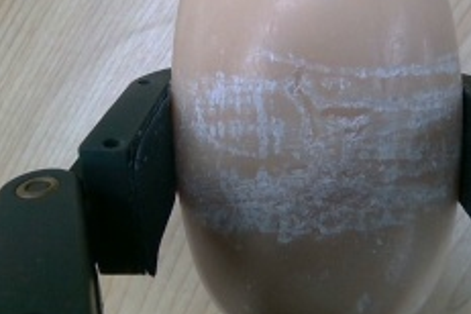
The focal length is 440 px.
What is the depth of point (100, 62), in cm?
14.9
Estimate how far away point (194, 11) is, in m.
0.07
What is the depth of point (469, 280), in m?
0.15
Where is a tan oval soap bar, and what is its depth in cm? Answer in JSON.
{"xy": [317, 86], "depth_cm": 6.7}
